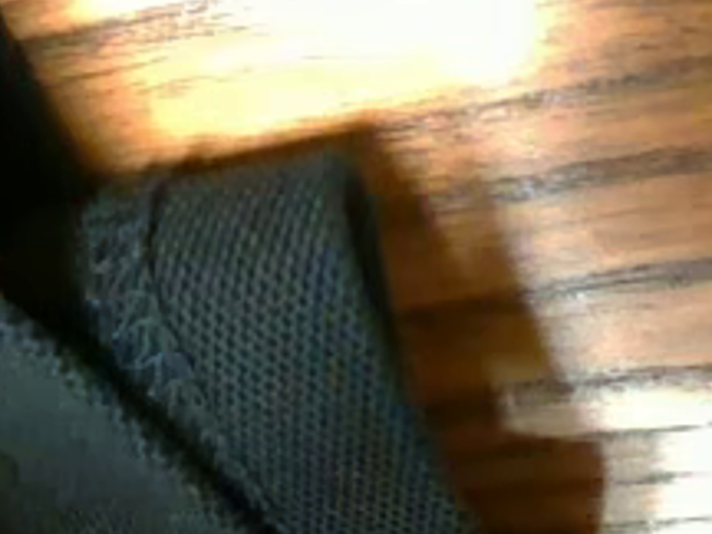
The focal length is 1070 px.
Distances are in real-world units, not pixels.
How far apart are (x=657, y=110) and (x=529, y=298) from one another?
0.061 ft

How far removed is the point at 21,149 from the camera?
0.085 m

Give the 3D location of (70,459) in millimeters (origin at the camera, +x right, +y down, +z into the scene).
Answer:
(-21, 15, 82)

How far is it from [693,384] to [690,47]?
0.093ft

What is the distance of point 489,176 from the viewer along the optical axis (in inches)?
3.16

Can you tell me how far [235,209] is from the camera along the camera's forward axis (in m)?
0.073

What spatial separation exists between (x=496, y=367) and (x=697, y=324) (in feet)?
0.055

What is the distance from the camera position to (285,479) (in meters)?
0.078

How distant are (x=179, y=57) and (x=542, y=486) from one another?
0.048 meters

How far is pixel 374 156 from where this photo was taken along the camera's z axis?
8.2 cm

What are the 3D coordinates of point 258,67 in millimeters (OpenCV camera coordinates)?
(-7, -15, 80)

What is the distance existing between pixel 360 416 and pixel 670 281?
0.026 metres

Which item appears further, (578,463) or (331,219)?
(578,463)

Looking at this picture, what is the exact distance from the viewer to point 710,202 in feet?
0.254

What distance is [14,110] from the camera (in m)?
0.084

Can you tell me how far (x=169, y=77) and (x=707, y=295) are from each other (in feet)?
0.146

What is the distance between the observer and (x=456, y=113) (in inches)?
3.08

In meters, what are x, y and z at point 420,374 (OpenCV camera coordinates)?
(0.006, 0.009, 0.091)

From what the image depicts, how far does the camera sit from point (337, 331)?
0.072 metres
